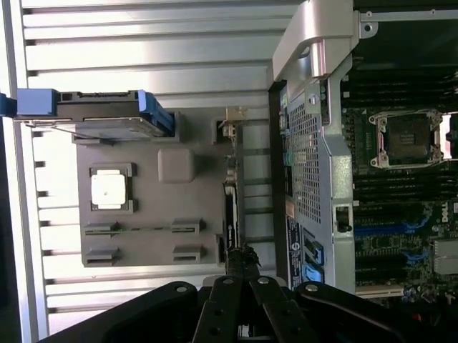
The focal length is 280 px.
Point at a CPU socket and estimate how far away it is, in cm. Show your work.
Pixel: (408, 133)
Endpoints: (377, 140), (439, 138)
Span in pixels = √((439 − 377)² + (140 − 138)²) = 62 px
True span ≈ 8.1 cm
Depth = focal length × true span / span in pixels = 280 × 8.1 / 62 = 36.6 cm
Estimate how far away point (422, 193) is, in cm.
36.6
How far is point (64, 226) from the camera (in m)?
0.375
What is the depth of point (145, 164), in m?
0.366
